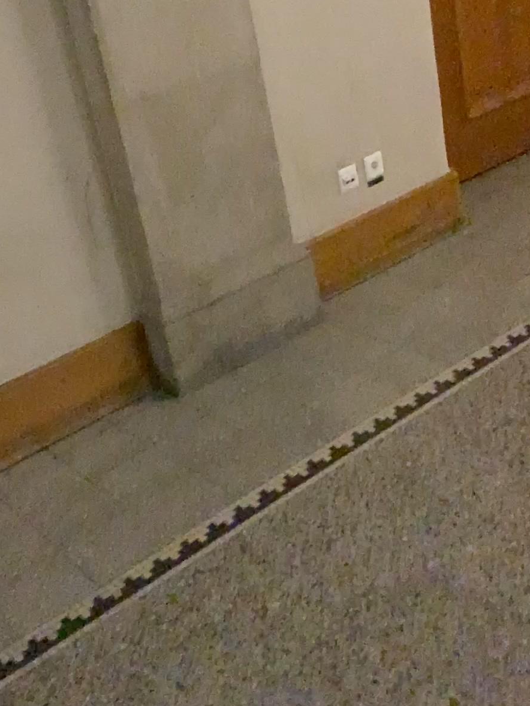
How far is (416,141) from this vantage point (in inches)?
139

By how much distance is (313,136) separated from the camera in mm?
3171

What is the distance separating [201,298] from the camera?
9.49 ft

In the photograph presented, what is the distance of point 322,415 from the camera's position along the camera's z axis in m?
2.68

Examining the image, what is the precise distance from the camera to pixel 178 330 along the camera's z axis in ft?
9.41

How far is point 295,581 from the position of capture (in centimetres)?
208

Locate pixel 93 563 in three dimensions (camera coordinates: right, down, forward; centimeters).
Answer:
(-40, 49, 225)

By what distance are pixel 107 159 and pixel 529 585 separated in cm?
158

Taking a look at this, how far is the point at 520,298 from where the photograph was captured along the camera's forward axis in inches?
123

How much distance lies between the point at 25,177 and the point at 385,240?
144 cm

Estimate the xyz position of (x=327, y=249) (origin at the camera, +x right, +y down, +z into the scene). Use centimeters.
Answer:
(22, -36, 332)

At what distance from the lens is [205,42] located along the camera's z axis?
2.70 metres

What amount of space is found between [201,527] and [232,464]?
0.90ft

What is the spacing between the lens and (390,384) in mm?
2765

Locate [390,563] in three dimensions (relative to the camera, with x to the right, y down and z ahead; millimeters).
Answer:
(262, 441, 2084)
